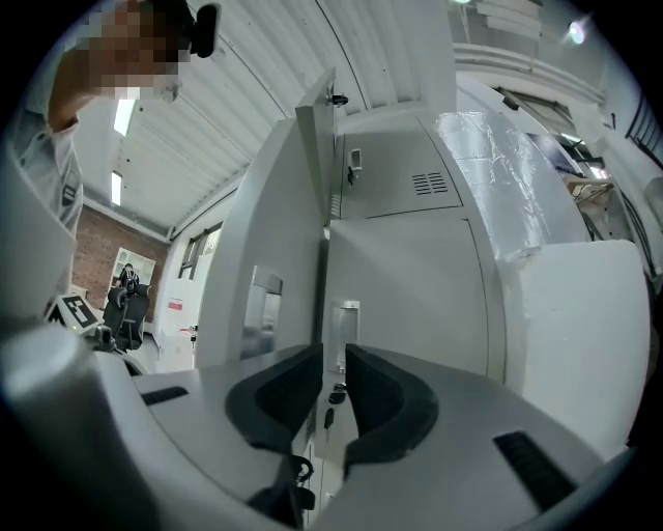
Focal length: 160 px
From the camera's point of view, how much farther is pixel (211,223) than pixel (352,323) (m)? 2.213 meters.
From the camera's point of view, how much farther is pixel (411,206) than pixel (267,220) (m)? 0.192 meters.
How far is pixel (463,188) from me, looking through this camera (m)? 0.252 meters.
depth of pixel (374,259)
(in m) 0.283 meters.
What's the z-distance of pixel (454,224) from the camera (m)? 0.241 meters.
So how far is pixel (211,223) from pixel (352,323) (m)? 3.360 meters.
